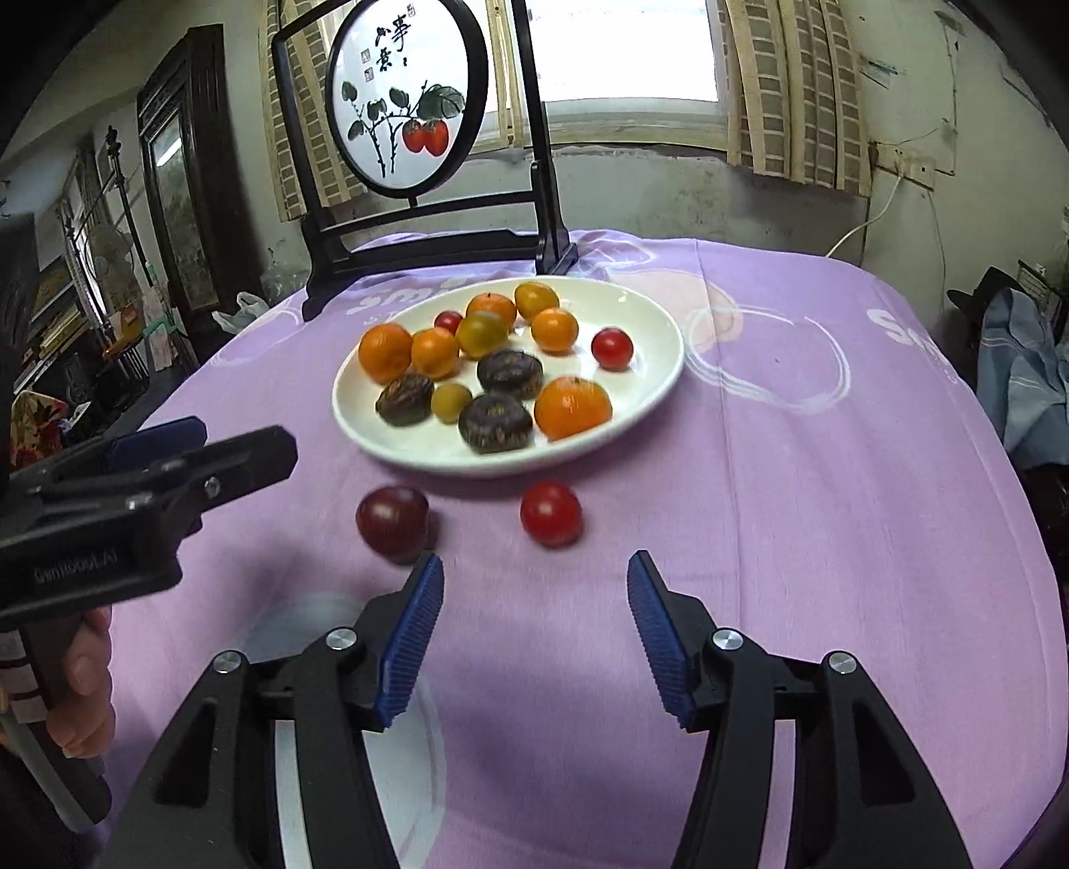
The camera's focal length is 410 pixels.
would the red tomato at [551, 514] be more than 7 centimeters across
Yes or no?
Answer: no
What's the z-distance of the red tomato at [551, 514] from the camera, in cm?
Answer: I'd estimate 18.9 centimeters.
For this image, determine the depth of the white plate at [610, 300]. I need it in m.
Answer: Somewhere near 0.337 meters.
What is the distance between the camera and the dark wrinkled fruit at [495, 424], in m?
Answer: The depth is 0.228 meters.
